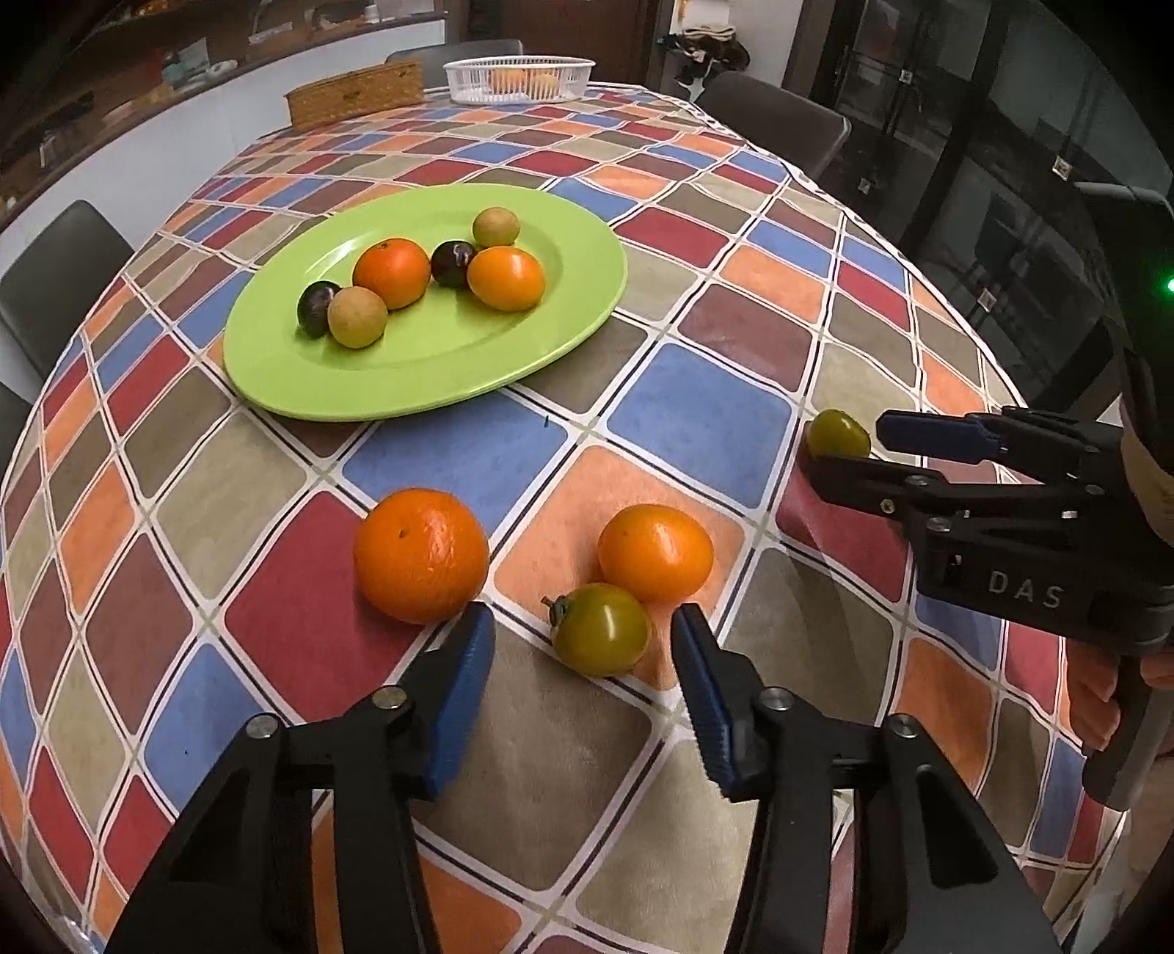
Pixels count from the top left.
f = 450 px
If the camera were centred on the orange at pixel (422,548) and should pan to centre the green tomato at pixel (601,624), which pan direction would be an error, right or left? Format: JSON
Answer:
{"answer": "left"}
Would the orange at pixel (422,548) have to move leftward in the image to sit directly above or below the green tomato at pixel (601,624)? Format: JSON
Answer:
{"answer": "no"}
